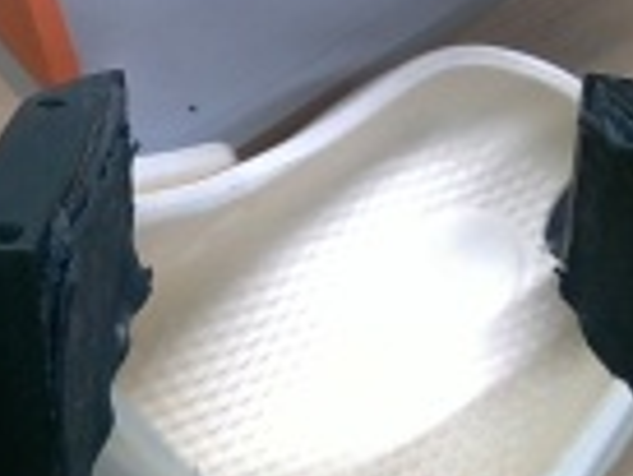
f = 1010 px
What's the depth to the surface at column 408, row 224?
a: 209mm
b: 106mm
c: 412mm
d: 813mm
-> a
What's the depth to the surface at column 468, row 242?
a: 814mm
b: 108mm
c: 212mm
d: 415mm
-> c
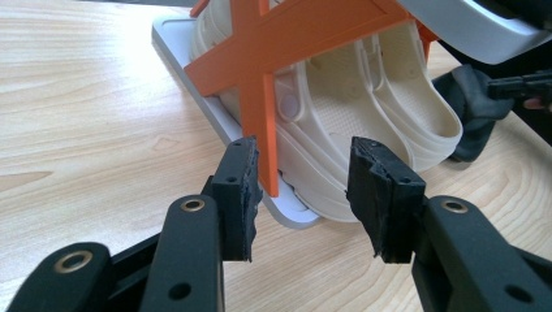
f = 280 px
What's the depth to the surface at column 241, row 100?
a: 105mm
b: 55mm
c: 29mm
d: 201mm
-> d
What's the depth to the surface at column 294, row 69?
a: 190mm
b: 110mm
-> a
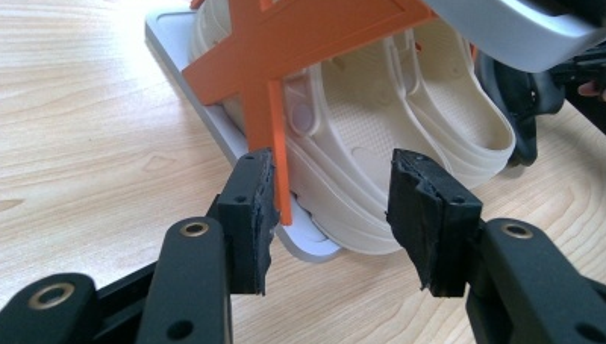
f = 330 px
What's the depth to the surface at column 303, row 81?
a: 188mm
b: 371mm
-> a
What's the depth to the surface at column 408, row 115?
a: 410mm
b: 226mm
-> b
